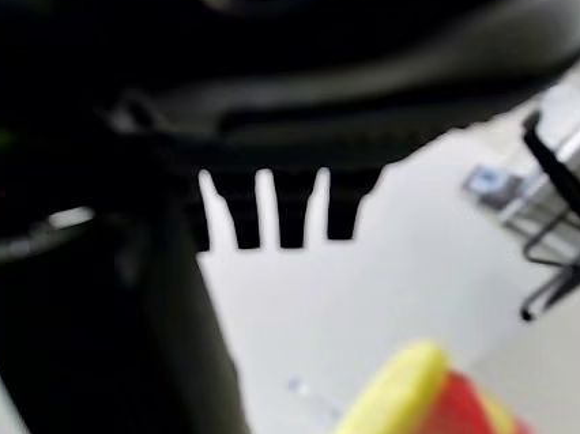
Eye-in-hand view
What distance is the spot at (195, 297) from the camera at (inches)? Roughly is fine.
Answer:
Approximately 3 inches
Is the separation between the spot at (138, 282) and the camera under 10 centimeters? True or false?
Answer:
True
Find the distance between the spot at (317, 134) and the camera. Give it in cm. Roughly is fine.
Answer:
Approximately 6 centimeters
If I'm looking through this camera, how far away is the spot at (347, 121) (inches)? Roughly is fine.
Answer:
Approximately 2 inches
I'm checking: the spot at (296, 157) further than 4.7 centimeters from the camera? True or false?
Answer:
True
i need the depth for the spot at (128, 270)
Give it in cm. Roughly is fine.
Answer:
Approximately 6 centimeters
